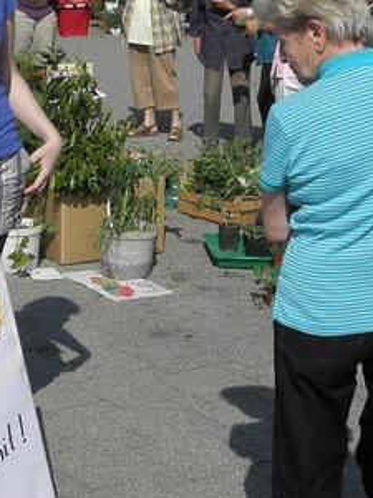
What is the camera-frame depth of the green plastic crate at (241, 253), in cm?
735.9
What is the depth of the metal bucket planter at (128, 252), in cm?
697.7
